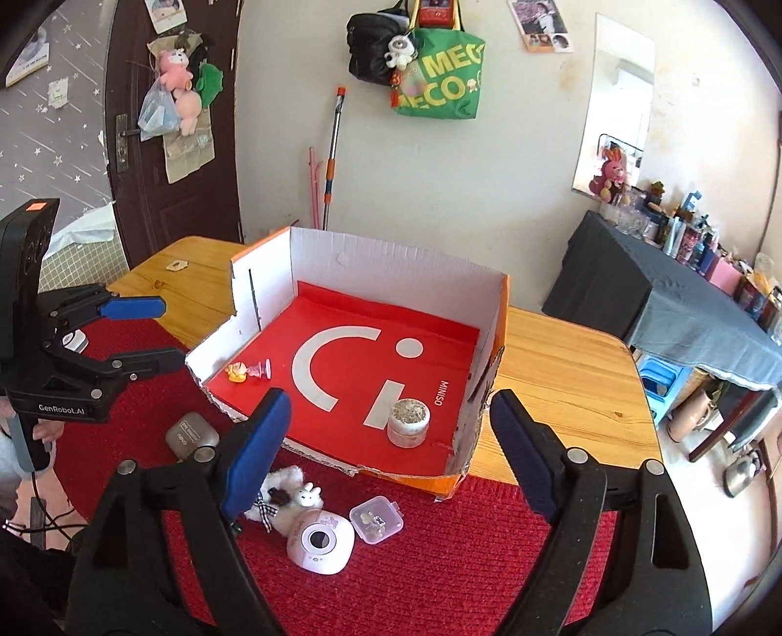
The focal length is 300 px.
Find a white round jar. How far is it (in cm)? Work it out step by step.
Location: (408, 422)
Endpoints: (388, 419), (428, 427)
Apparent span = sqrt((428 - 388)^2 + (427 - 419)^2) = 41 px
True span ≈ 3.4 cm
Distance = focal length * true span / apparent span = 300 * 3.4 / 41 = 24.9 cm
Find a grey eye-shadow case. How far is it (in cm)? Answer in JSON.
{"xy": [188, 433], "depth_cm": 21.5}
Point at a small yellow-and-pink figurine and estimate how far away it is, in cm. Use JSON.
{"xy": [247, 371], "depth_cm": 28.7}
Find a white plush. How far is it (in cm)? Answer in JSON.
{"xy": [293, 491], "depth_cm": 19.8}
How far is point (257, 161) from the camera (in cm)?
138.9
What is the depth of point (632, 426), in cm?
26.8
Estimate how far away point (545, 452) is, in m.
0.070
